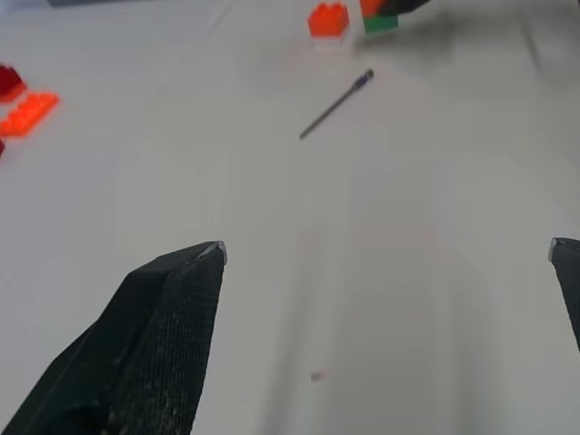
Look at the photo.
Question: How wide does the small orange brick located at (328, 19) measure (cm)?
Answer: 4.3 cm

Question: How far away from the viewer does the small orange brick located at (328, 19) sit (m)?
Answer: 0.481 m

